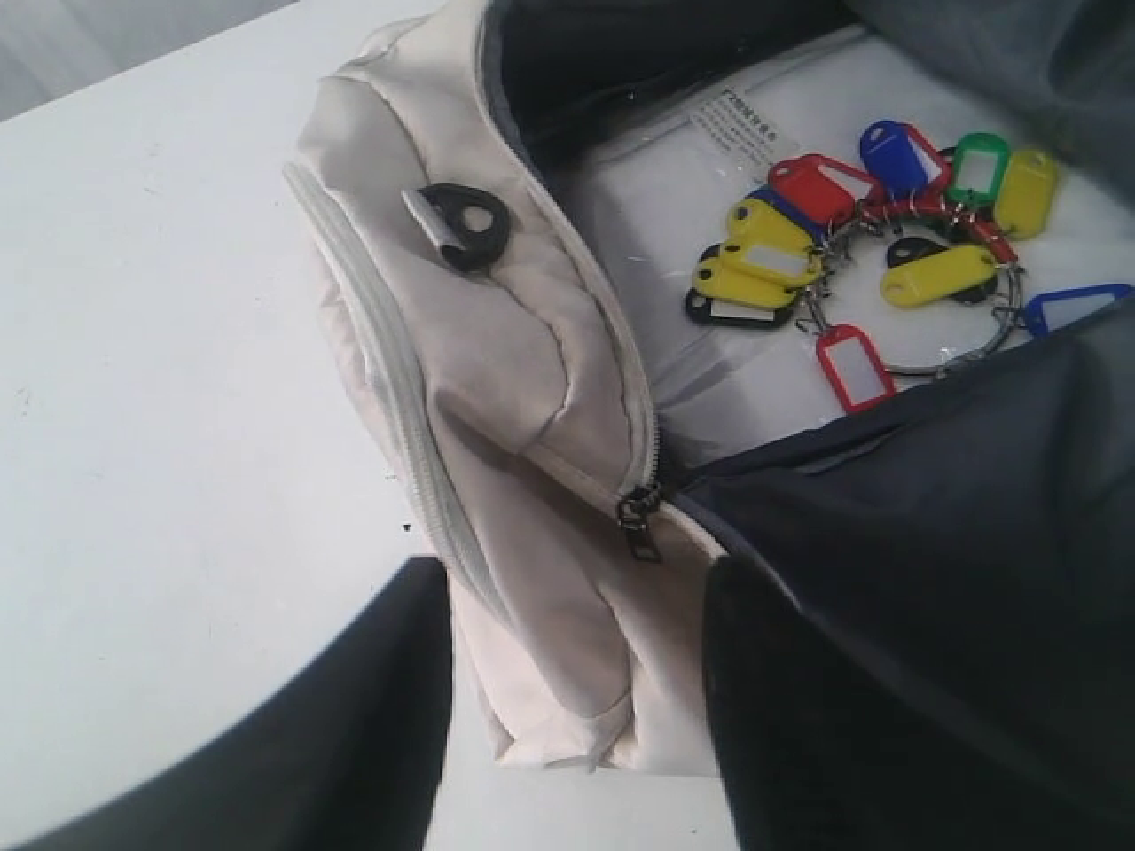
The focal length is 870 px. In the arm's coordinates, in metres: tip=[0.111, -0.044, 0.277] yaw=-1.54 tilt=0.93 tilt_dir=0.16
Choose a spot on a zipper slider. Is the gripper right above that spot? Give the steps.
Zipper slider: at (637, 515)
Spot straight below the gripper: (687, 834)
Offset right in the picture ≈ -0.003 m
Offset up in the picture ≈ 0.078 m
Picture right, in the arm's axes = (cos(yaw), sin(yaw)) = (cos(-1.54), sin(-1.54)) = (0.031, -1.000)
Picture up, in the arm's axes = (-sin(yaw), cos(yaw)) = (1.000, 0.031)
Move = offset right × picture right + offset up × picture up = -0.003 × (0.031, -1.000) + 0.078 × (1.000, 0.031) = (0.078, 0.005) m
New position = tip + move = (0.111, -0.044) + (0.078, 0.005) = (0.189, -0.039) m
Distance to move = √(0.078² + 0.005²) = 0.078 m
Lined up (within 0.02 m)? 0.078 ≥ 0.02, so no
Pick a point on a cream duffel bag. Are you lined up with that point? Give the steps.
Cream duffel bag: at (516, 339)
Spot straight below the gripper: (687, 834)
Offset right in the picture ≈ -0.034 m
Offset up in the picture ≈ 0.119 m
Picture right, in the arm's axes = (cos(yaw), sin(yaw)) = (cos(-1.54), sin(-1.54)) = (0.031, -1.000)
Picture up, in the arm's axes = (-sin(yaw), cos(yaw)) = (1.000, 0.031)
Move = offset right × picture right + offset up × picture up = -0.034 × (0.031, -1.000) + 0.119 × (1.000, 0.031) = (0.118, 0.038) m
New position = tip + move = (0.111, -0.044) + (0.118, 0.038) = (0.229, -0.006) m
Distance to move = √(0.118² + 0.038²) = 0.124 m
Lined up (within 0.02 m)? 0.124 ≥ 0.02, so no
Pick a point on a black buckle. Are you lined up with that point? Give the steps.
Black buckle: at (465, 220)
Spot straight below the gripper: (687, 834)
Offset right in the picture ≈ -0.057 m
Offset up in the picture ≈ 0.179 m
Picture right, in the arm's axes = (cos(yaw), sin(yaw)) = (cos(-1.54), sin(-1.54)) = (0.031, -1.000)
Picture up, in the arm's axes = (-sin(yaw), cos(yaw)) = (1.000, 0.031)
Move = offset right × picture right + offset up × picture up = -0.057 × (0.031, -1.000) + 0.179 × (1.000, 0.031) = (0.177, 0.063) m
New position = tip + move = (0.111, -0.044) + (0.177, 0.063) = (0.288, 0.019) m
Distance to move = √(0.177² + 0.063²) = 0.188 m
Lined up (within 0.02 m)? 0.188 ≥ 0.02, so no
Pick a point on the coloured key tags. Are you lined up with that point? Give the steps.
Coloured key tags: at (869, 233)
Spot straight below the gripper: (687, 834)
Offset right in the picture ≈ 0.105 m
Offset up in the picture ≈ 0.241 m
Picture right, in the arm's axes = (cos(yaw), sin(yaw)) = (cos(-1.54), sin(-1.54)) = (0.031, -1.000)
Picture up, in the arm's axes = (-sin(yaw), cos(yaw)) = (1.000, 0.031)
Move = offset right × picture right + offset up × picture up = 0.105 × (0.031, -1.000) + 0.241 × (1.000, 0.031) = (0.244, -0.098) m
New position = tip + move = (0.111, -0.044) + (0.244, -0.098) = (0.355, -0.142) m
Distance to move = √(0.244² + (-0.098)²) = 0.263 m
Lined up (within 0.02 m)? 0.263 ≥ 0.02, so no
